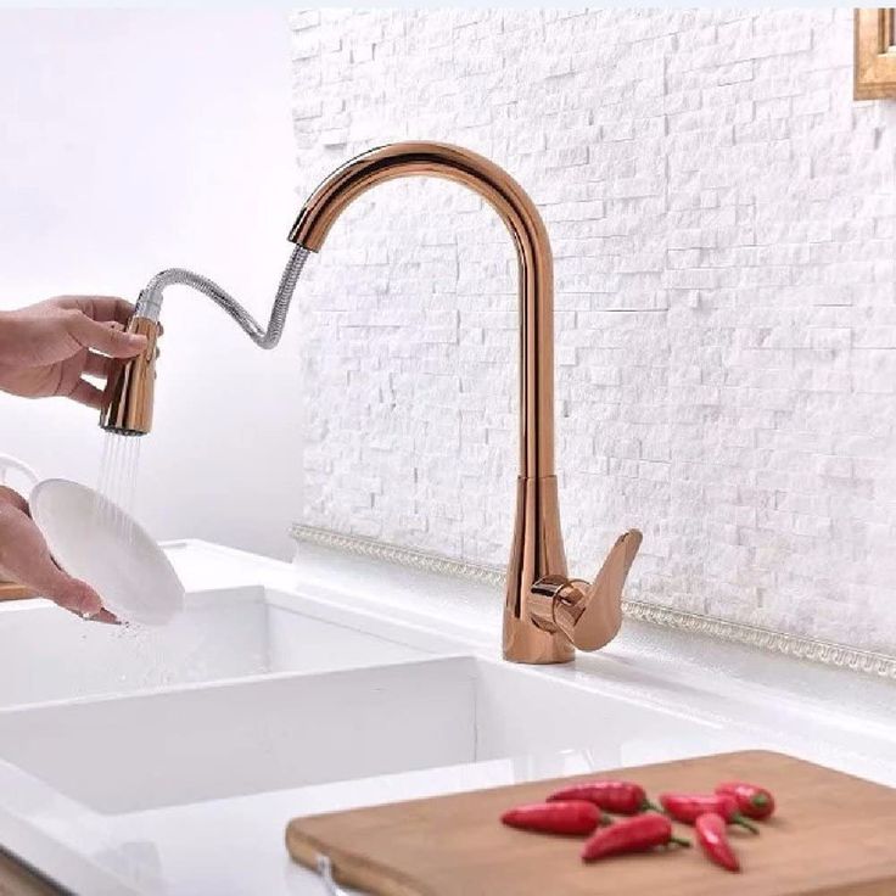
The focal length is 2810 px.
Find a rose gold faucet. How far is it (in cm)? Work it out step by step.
Pixel: (538, 533)
Opposite edges: (374, 150), (597, 647)
Size in pixels = √((597 - 374)² + (647 - 150)²) = 545 px
True size ≈ 45.9 cm
Distance from the camera = focal length · true size / size in pixels = 2810 · 45.9 / 545 = 236.7 cm
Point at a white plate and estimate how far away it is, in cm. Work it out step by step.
Pixel: (107, 552)
Opposite edges: (37, 485), (173, 615)
Size in pixels = √((173 - 37)² + (615 - 485)²) = 188 px
True size ≈ 14.8 cm
Distance from the camera = focal length · true size / size in pixels = 2810 · 14.8 / 188 = 221.2 cm
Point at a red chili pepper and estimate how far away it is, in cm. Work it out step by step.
Pixel: (609, 796)
Opposite edges: (552, 794), (659, 807)
Size in pixels = √((659 - 552)² + (807 - 794)²) = 108 px
True size ≈ 7.1 cm
Distance from the camera = focal length · true size / size in pixels = 2810 · 7.1 / 108 = 184.7 cm
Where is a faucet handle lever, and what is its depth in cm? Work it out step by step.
Pixel: (593, 598)
Opposite edges: (565, 633), (639, 532)
Size in pixels = √((639 - 565)² + (633 - 532)²) = 125 px
True size ≈ 10.4 cm
Distance from the camera = focal length · true size / size in pixels = 2810 · 10.4 / 125 = 233.8 cm
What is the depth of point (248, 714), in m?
2.26
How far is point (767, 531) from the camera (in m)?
2.33
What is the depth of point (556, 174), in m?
2.54
